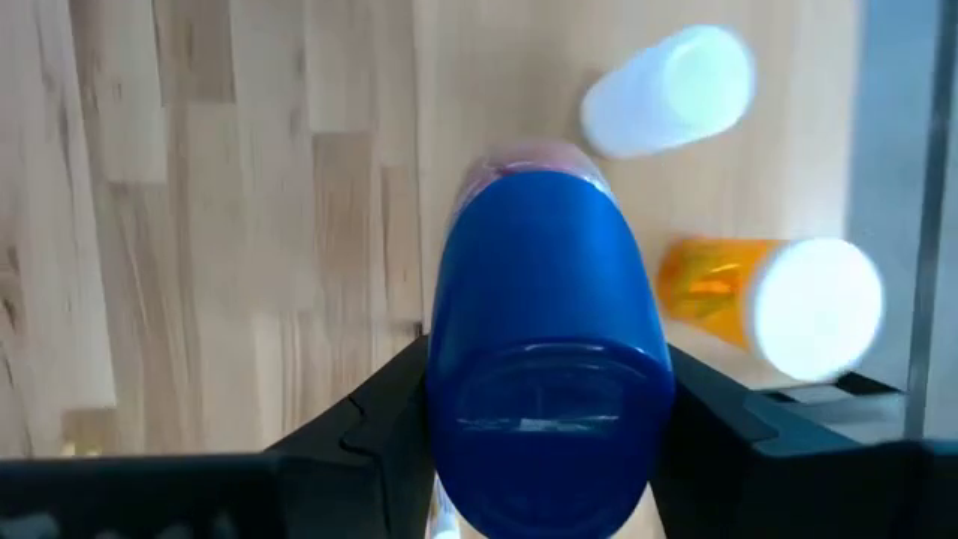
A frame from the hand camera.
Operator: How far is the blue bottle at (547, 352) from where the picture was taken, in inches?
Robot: 2.8 inches
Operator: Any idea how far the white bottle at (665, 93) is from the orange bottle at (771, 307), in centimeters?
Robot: 7.2 centimeters
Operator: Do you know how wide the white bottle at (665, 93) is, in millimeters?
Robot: 31 millimeters
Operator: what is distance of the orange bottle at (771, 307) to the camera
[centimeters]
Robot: 14.6 centimeters
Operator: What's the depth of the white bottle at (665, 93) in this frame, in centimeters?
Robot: 14.2 centimeters
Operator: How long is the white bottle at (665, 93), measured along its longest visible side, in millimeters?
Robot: 65 millimeters
